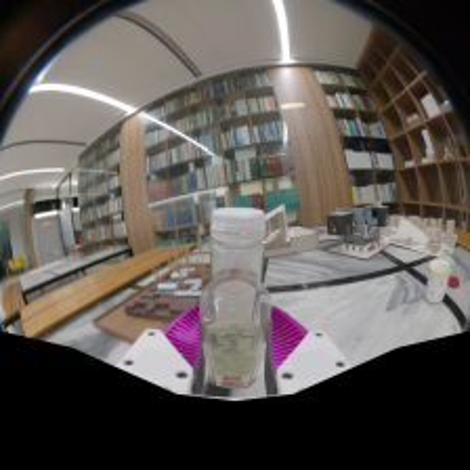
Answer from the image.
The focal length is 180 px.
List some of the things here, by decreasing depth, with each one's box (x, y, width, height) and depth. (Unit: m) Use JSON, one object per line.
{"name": "wooden bookshelf", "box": [78, 128, 48, 117], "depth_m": 3.021}
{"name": "wooden bookshelf", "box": [145, 69, 151, 172], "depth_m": 2.364}
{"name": "white architectural model", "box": [264, 206, 55, 52], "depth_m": 0.922}

